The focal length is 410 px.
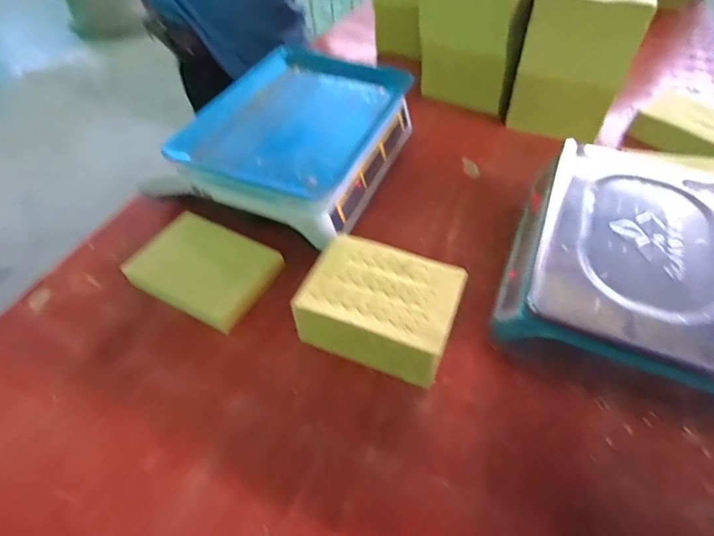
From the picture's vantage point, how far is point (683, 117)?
64.4cm

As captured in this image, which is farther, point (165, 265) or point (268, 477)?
point (165, 265)

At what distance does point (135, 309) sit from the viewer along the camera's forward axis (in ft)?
1.742

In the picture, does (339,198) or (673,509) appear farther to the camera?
(339,198)

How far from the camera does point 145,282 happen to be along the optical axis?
50.8 centimetres

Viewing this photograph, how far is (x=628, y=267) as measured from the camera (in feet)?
1.361

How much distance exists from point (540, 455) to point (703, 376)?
16.7cm

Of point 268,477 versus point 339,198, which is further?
point 339,198

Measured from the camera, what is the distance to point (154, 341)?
50.3cm

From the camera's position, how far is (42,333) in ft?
1.652

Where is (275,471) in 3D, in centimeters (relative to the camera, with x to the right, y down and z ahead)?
(-7.8, 19.7, 40.5)

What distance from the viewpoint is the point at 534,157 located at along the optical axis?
0.673 meters

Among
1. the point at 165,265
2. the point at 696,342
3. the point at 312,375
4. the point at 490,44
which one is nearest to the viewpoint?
the point at 696,342

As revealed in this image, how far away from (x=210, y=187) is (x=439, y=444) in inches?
16.11

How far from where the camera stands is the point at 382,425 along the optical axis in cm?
42.4

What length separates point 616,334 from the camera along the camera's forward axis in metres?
0.370

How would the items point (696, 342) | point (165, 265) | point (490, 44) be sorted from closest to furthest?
point (696, 342)
point (165, 265)
point (490, 44)

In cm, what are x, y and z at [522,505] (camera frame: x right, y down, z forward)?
(15.8, 22.5, 37.6)

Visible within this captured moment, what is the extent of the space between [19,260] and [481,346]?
2174 mm

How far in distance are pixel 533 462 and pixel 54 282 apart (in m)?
0.607

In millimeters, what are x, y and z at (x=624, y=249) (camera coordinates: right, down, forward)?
(296, -20, 429)

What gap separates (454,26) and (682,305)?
0.604 metres

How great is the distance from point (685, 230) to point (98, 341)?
2.256 feet
